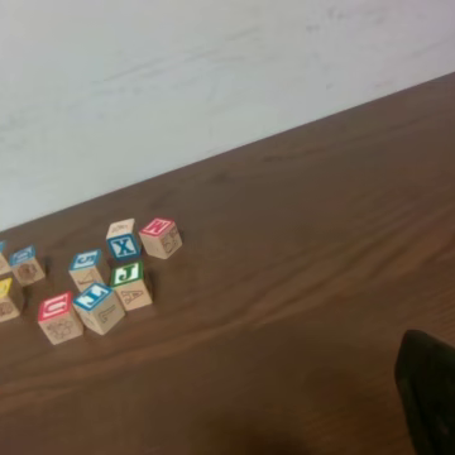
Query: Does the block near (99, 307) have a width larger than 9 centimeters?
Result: no
